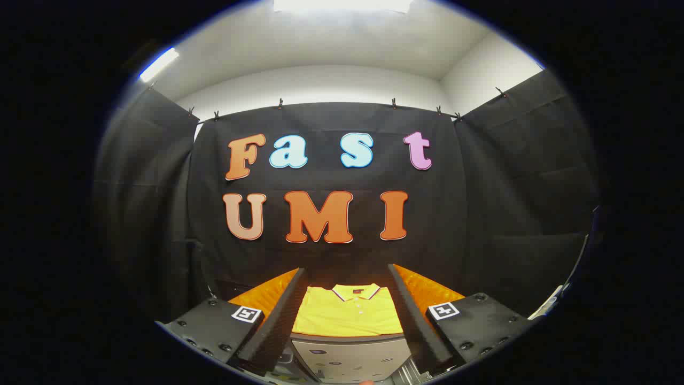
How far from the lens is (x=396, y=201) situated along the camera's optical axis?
3.123 ft

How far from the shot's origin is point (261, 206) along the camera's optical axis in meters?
0.901

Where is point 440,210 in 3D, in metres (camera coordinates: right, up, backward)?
(0.590, -0.112, -0.975)

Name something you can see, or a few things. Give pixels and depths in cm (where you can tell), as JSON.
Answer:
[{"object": "washing machine", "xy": [350, 355]}, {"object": "orange tabletop", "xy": [427, 291]}, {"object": "black cloth wall", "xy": [481, 213], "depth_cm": 89.8}]

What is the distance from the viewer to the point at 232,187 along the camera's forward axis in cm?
89.6

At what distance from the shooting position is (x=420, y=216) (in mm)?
958

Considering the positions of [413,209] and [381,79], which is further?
[381,79]

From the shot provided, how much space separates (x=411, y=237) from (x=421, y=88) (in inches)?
65.87

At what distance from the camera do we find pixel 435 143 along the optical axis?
1028 millimetres

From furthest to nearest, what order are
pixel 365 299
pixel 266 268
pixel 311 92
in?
1. pixel 311 92
2. pixel 266 268
3. pixel 365 299

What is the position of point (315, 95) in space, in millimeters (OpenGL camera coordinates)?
(-269, 954, -1199)

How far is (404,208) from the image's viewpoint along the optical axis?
3.135ft

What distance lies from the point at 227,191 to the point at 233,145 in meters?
0.354

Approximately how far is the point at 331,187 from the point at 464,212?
3.023 ft

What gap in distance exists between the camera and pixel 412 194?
0.968 meters

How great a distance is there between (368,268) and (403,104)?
150.4cm

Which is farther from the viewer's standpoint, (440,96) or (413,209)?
(440,96)

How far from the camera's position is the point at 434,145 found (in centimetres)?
102.4
